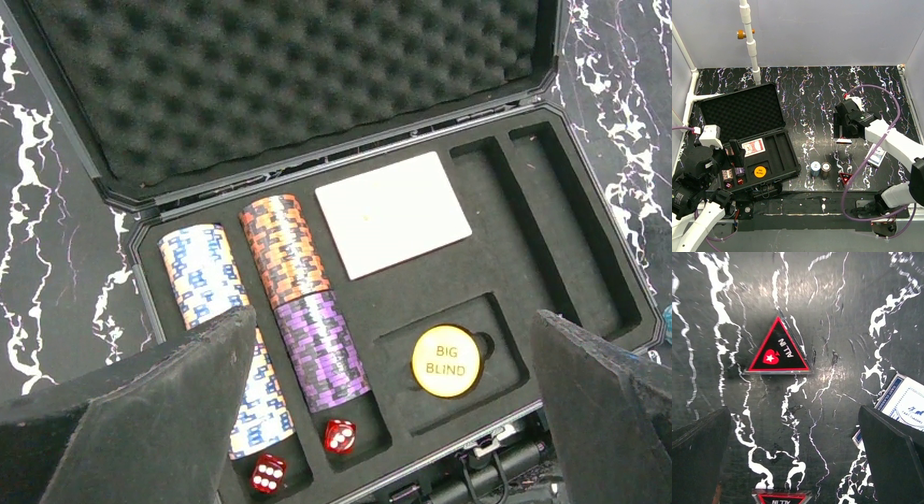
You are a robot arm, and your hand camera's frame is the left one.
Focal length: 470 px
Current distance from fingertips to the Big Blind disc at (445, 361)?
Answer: 18.4cm
